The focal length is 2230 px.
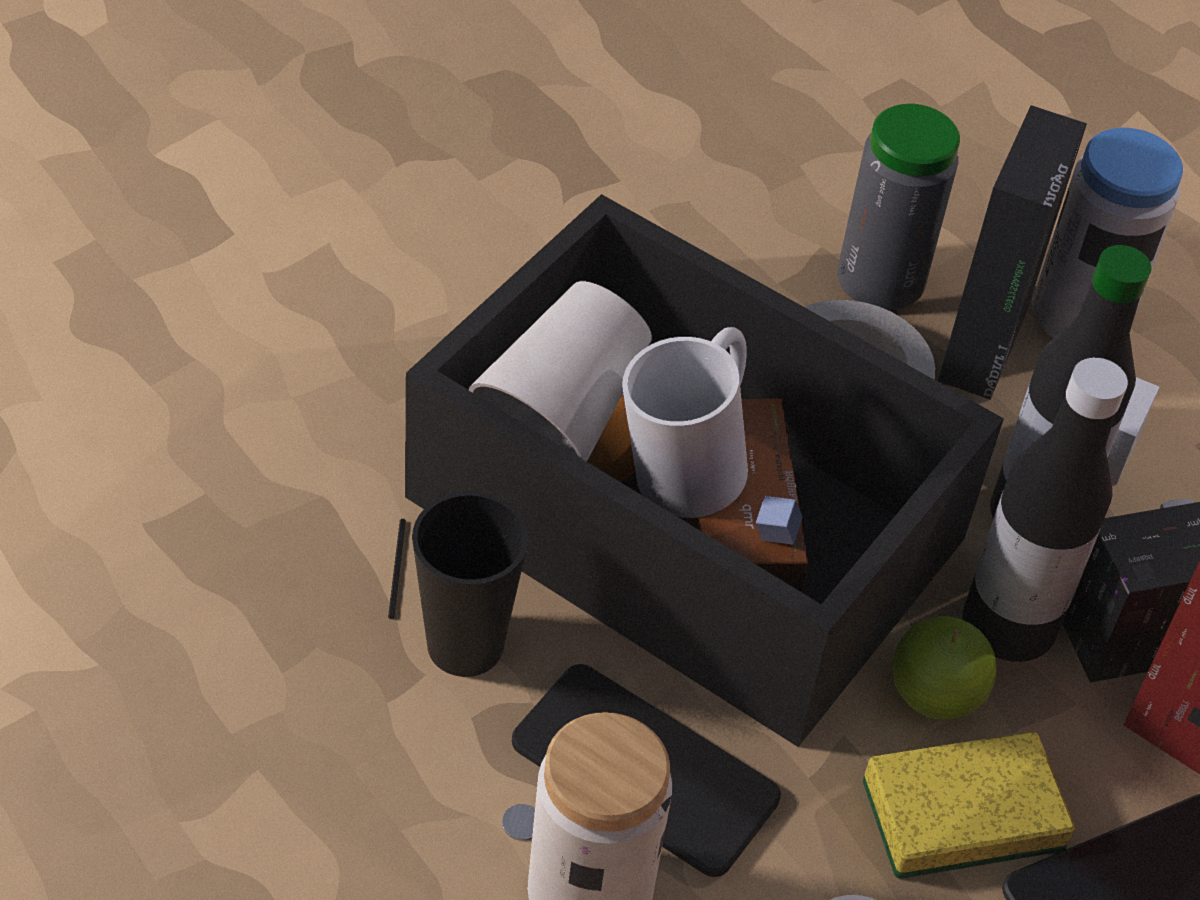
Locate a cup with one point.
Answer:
(470, 553)

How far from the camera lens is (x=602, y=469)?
4.580 ft

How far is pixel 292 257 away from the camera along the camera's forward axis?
5.090 ft

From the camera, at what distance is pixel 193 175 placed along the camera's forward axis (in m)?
1.596

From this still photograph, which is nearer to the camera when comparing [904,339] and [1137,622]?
[1137,622]

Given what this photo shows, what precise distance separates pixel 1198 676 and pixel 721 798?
0.283 metres

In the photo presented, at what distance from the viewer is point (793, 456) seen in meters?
1.465

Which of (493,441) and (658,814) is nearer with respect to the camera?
(658,814)

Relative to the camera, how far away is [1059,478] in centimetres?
125.7

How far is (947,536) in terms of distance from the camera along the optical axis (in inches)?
54.43

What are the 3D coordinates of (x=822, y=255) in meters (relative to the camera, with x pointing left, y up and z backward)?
(-0.159, 0.139, -1.590)

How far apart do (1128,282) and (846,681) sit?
0.291 metres

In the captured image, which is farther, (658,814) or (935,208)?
(935,208)

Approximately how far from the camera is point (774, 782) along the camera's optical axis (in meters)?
1.309

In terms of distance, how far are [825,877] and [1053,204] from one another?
43.9cm

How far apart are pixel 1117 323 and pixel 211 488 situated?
0.569 metres

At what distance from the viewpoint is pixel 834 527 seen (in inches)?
56.29

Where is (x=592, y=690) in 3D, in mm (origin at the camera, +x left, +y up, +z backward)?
(4, -144, -1331)

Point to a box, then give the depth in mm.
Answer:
[1011, 250], 1411 mm
